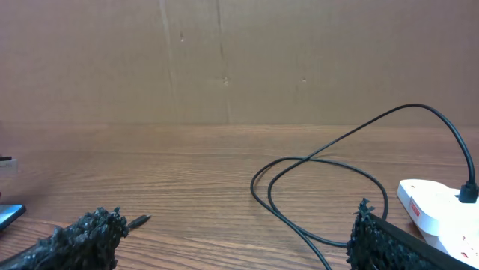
The left/right displacement of the plug at <465, 194> relative to the tool tip is 243 millimeters to the right.
The distance separating the power strip at <444, 217> from the fingertips is 277 millimeters.
